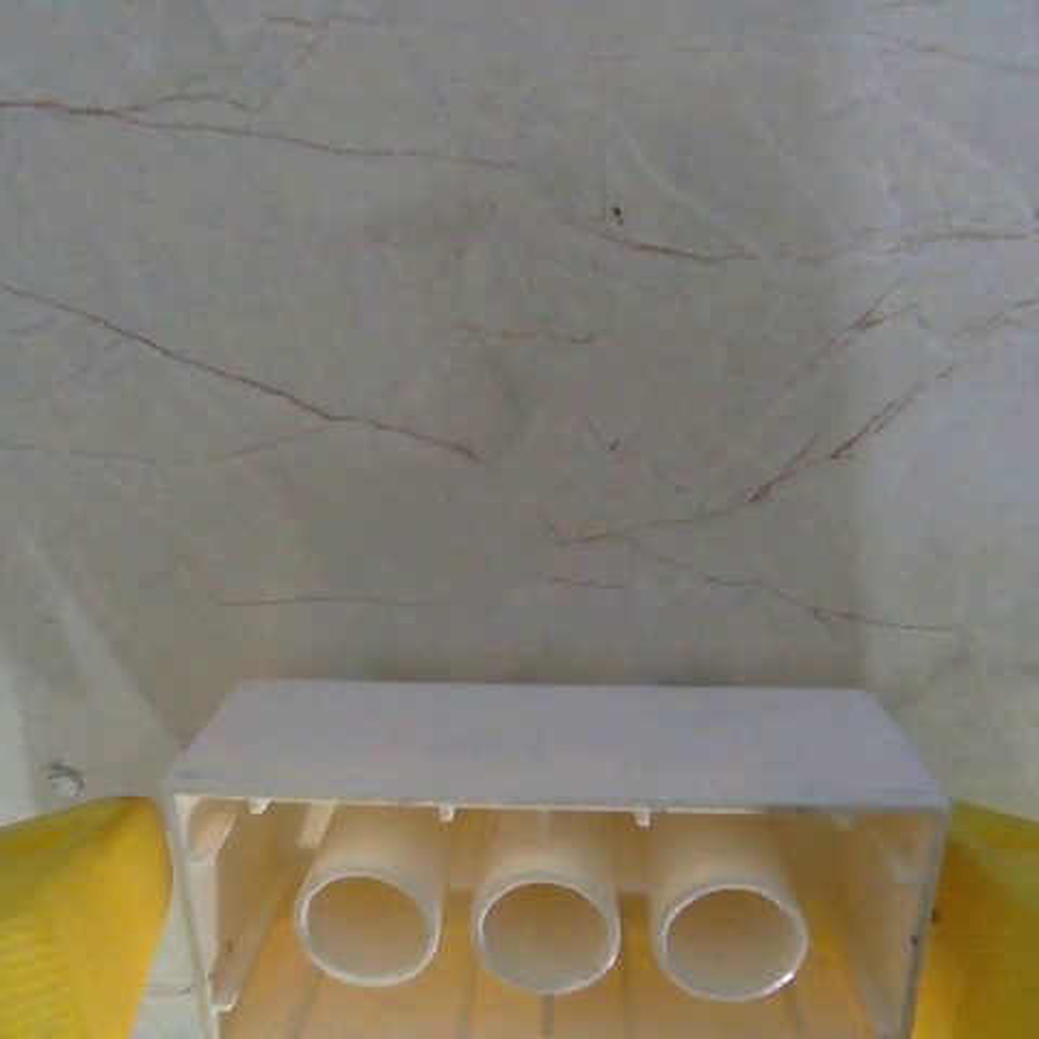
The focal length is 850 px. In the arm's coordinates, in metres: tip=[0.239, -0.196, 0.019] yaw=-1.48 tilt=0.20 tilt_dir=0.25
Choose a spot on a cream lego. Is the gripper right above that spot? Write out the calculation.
Cream lego: at (555, 747)
Where the gripper would land: (514, 843)
Offset right in the picture ≈ 0.004 m
Offset up in the picture ≈ 0.019 m
Picture right, in the arm's axes = (cos(yaw), sin(yaw)) = (cos(-1.48), sin(-1.48)) = (0.091, -0.996)
Picture up, in the arm's axes = (-sin(yaw), cos(yaw)) = (0.996, 0.091)
Move = offset right × picture right + offset up × picture up = 0.004 × (0.091, -0.996) + 0.019 × (0.996, 0.091) = (0.019, -0.002) m
New position = tip + move = (0.239, -0.196) + (0.019, -0.002) = (0.258, -0.198) m
Distance to move = √(0.019² + (-0.002)²) = 0.019 m
Lined up (within 0.02 m)? 0.019 < 0.02, so yes
